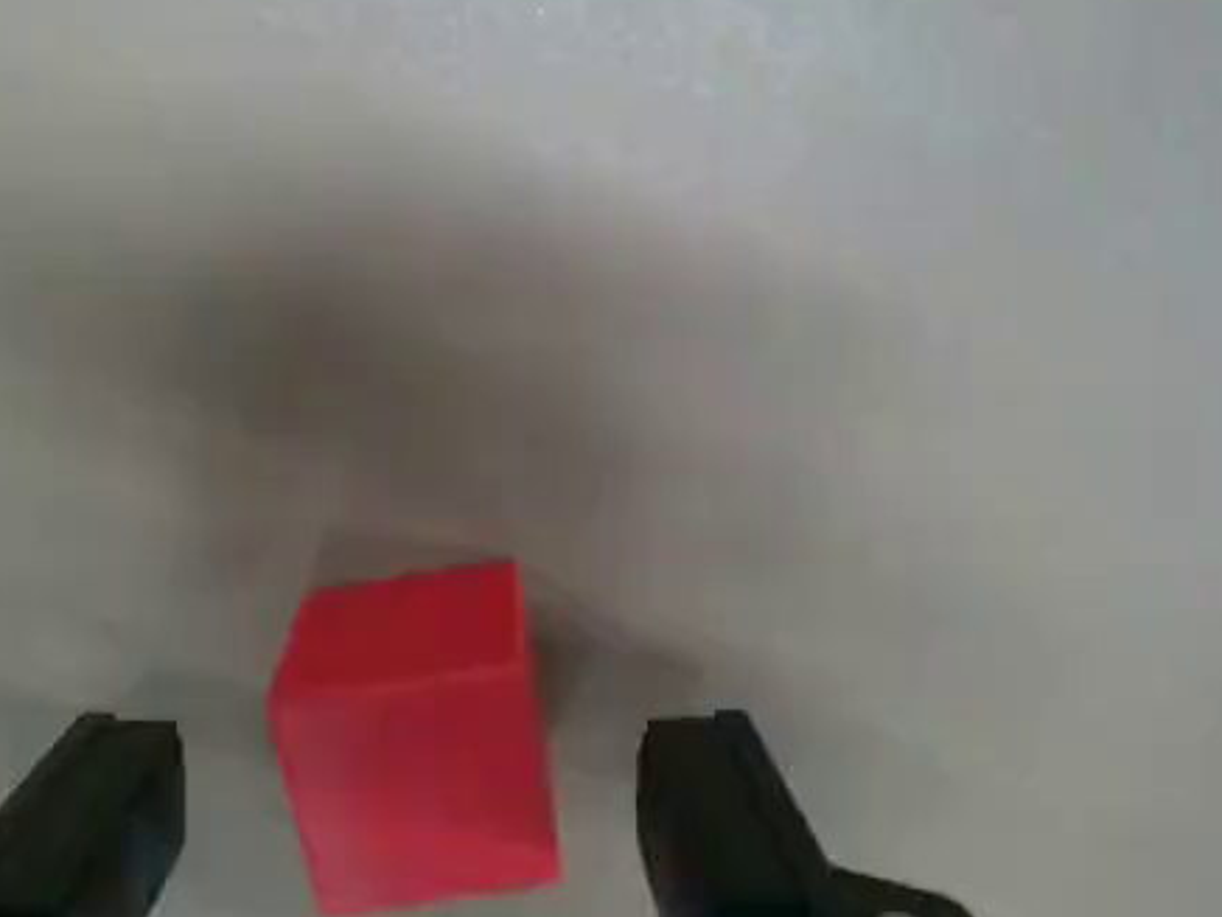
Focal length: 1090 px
Q: Is the red magnetic block at (416,738)'s width bigger than 70 millimetres?
A: nope
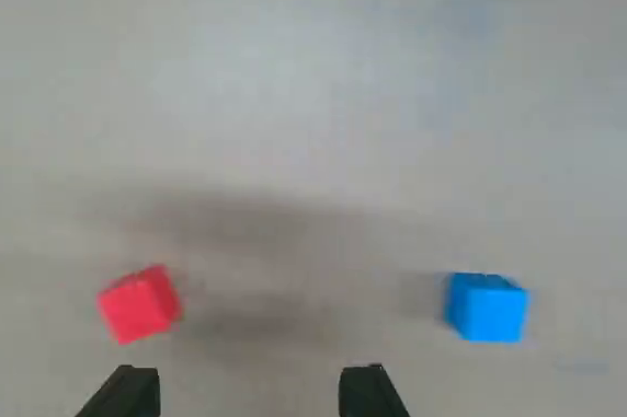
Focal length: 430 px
Q: Is the blue block at (485,308)'s width bigger than 40 millimetres?
A: yep
